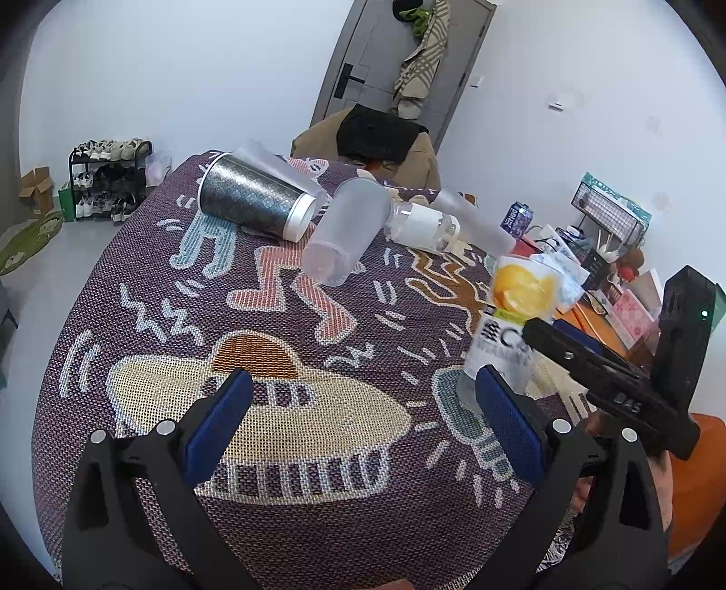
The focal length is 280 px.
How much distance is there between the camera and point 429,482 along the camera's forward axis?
0.543 ft

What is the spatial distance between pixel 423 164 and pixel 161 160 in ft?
5.268

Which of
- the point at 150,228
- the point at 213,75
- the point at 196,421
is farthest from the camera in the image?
the point at 213,75

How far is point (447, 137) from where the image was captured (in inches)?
65.37

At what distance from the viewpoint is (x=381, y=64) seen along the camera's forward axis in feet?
4.204

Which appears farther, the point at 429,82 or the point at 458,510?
the point at 429,82

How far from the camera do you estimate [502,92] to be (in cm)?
113.9

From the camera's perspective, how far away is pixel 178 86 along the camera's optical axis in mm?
1028

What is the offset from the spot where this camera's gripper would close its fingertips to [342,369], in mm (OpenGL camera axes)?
(-16, -28, -89)

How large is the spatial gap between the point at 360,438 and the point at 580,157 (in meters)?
1.258

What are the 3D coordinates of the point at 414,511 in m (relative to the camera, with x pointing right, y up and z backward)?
(0.035, -0.152, -0.146)

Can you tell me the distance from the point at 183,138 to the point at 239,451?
1855 millimetres

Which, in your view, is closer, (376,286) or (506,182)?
(376,286)

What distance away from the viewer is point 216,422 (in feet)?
0.252

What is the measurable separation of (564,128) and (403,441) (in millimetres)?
1356

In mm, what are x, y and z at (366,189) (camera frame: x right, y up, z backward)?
(5, 135, -355)

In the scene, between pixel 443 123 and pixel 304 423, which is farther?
pixel 443 123

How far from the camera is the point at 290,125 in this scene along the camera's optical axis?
1.456m

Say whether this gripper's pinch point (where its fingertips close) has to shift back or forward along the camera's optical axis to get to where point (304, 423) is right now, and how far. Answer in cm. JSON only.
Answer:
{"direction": "forward", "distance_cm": 4.6}

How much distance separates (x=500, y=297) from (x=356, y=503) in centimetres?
17.2

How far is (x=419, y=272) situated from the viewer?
38.0 cm

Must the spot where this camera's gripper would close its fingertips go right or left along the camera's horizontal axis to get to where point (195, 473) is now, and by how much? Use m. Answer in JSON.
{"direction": "left", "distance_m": 0.049}

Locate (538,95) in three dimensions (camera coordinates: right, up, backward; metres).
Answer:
(0.871, 0.971, -0.917)

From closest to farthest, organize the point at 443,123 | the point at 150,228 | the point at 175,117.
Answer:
the point at 150,228, the point at 175,117, the point at 443,123

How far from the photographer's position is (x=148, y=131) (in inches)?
44.75

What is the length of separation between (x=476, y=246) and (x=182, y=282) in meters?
0.518

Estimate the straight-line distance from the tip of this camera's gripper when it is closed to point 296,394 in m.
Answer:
0.091
